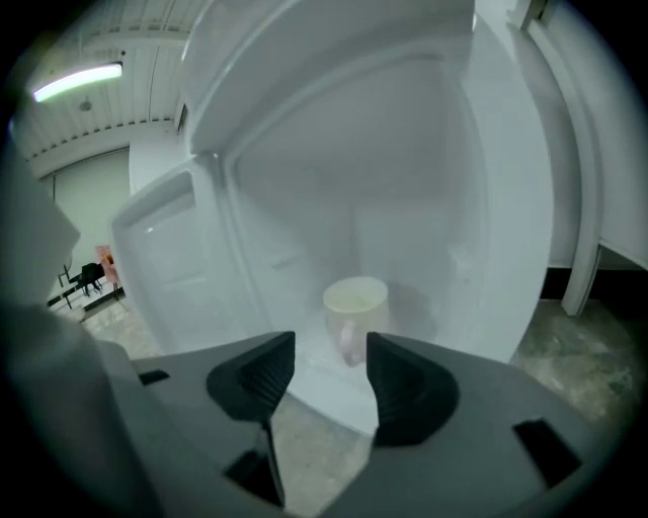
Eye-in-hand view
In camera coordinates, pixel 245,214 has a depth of 17.4 centimetres.
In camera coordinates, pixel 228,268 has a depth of 19.2 centimetres.
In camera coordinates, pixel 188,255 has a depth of 20.2 centimetres.
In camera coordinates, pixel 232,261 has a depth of 18.6 centimetres.
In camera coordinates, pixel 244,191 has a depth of 16.7 centimetres.
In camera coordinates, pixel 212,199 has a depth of 16.2 centimetres.
